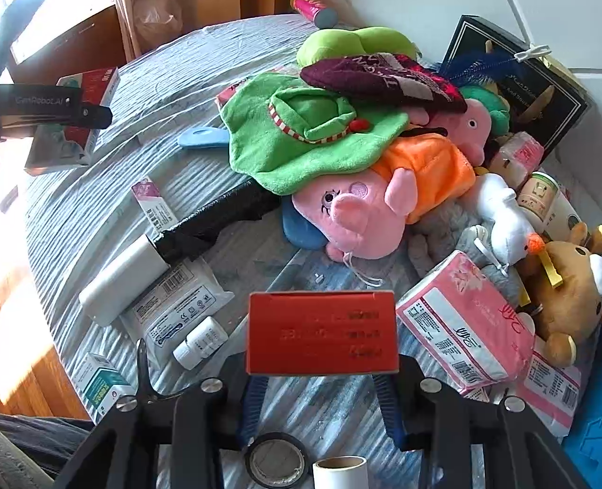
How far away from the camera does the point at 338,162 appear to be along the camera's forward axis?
0.271m

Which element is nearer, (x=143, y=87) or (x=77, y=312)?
(x=77, y=312)

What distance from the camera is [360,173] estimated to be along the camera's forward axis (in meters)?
0.276

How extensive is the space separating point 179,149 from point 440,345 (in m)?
0.399

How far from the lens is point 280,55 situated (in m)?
0.514

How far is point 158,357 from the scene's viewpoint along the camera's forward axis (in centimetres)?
24.0

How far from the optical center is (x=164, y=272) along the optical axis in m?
0.282

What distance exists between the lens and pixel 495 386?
23.5cm

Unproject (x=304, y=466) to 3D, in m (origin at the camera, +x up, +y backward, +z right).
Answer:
(-0.204, -0.210, -0.001)

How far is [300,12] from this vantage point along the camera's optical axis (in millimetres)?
635

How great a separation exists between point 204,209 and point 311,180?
0.382 ft

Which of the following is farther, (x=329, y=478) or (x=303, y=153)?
(x=303, y=153)

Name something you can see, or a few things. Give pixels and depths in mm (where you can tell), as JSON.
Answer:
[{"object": "brown bear plush", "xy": [573, 287]}, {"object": "tape roll", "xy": [277, 461], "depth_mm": 215}, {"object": "red carton", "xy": [321, 332]}, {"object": "pink tissue pack", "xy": [465, 325], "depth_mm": 198}]

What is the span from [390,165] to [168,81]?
0.471 metres

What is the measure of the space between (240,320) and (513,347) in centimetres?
25.4

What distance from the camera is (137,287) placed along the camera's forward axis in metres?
0.259

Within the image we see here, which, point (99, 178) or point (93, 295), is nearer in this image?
point (93, 295)

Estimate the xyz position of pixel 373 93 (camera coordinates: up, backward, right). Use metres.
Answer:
(0.168, -0.282, 0.078)
